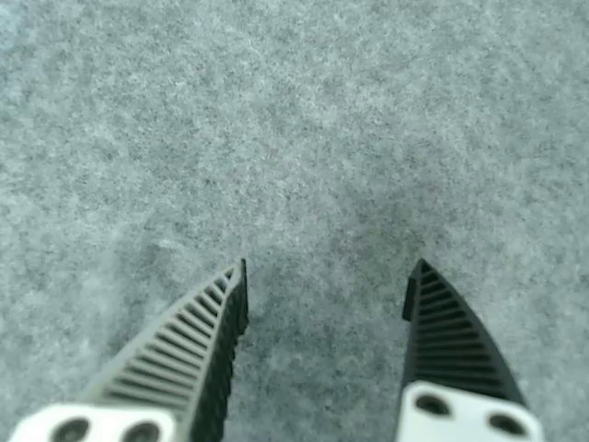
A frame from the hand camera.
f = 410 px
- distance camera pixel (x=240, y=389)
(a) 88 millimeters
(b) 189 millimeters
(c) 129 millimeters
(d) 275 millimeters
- c
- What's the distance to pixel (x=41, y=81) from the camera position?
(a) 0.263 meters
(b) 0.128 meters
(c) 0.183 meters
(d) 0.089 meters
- b
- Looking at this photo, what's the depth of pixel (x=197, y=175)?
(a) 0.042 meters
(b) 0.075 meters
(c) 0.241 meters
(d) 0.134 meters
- d
